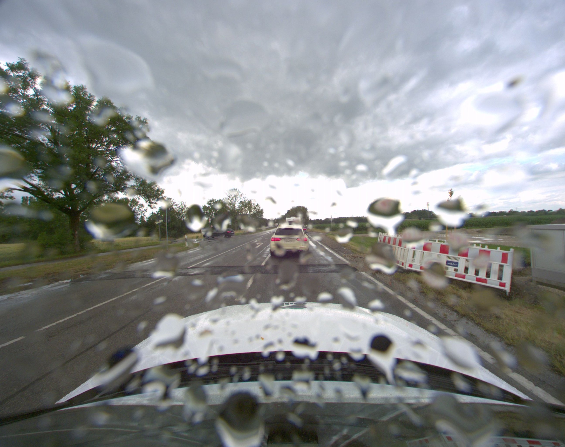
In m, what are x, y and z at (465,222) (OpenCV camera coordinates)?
(35.39, 0.02, 41.67)

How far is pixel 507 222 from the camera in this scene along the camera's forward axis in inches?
1639

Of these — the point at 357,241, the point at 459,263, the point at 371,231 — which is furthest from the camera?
the point at 371,231

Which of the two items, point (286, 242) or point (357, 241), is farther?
point (357, 241)

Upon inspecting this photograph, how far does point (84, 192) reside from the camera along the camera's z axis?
16.4m

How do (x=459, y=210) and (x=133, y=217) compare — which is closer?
(x=459, y=210)

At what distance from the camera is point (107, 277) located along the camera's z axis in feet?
22.9

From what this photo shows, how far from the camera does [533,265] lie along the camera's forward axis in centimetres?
791

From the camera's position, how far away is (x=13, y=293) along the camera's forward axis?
5.71 metres

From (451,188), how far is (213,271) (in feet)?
48.3

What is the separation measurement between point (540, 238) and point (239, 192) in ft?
178

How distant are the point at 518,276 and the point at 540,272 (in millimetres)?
1645

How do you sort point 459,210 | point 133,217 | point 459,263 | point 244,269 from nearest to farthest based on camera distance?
1. point 244,269
2. point 459,263
3. point 459,210
4. point 133,217

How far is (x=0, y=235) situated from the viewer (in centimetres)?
5155

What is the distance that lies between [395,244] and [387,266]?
2.59 ft

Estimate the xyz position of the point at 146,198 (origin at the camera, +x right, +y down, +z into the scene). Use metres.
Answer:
(-14.92, -2.51, 22.53)

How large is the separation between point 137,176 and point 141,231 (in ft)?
172

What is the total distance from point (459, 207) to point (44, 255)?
27302 millimetres

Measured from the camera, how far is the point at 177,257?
11079 millimetres

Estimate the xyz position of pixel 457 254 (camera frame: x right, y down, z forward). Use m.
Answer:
(4.58, 0.84, 5.65)

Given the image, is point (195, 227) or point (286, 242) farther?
point (195, 227)

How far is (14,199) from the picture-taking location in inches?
674

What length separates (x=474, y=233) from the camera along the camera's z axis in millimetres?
25277
